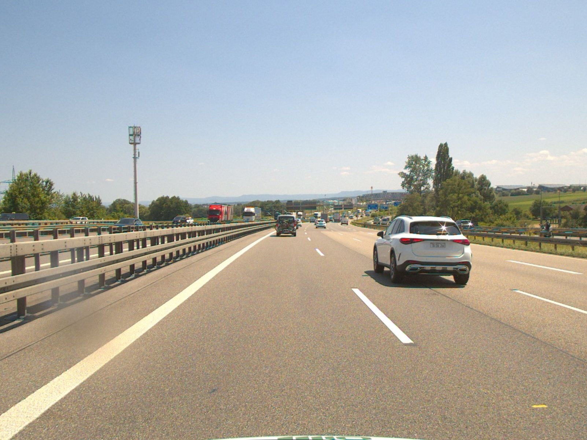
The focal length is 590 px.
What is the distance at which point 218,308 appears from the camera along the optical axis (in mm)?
10288

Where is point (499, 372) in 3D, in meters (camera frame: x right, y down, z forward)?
(2.14, 1.51, 6.16)

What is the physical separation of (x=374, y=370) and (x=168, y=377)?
2068mm

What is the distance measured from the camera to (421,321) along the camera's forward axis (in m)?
9.13

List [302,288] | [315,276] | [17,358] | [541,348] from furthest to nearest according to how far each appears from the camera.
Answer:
[315,276] → [302,288] → [541,348] → [17,358]

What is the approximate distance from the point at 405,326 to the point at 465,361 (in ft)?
7.09

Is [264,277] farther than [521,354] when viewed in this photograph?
Yes

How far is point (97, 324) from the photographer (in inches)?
340

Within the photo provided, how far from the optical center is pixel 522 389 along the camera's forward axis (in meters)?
5.52

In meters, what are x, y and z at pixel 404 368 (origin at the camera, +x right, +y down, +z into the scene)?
(1.17, 1.48, 6.22)

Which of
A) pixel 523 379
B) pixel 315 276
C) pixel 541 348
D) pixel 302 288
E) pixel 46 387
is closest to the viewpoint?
pixel 46 387

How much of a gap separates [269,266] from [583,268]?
35.3 feet

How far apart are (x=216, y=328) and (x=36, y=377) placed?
298 cm

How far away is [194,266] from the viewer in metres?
18.9

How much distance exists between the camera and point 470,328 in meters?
8.61

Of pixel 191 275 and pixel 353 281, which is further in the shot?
pixel 191 275

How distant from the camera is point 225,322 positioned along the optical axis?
8943 mm

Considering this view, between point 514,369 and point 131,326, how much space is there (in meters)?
5.20

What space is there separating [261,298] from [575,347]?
19.5 ft

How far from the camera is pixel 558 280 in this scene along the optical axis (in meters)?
15.8

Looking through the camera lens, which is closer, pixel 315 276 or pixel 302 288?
pixel 302 288

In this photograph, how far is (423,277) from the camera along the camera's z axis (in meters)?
12.9

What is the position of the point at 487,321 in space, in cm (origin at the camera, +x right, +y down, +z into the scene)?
(303, 151, 924)
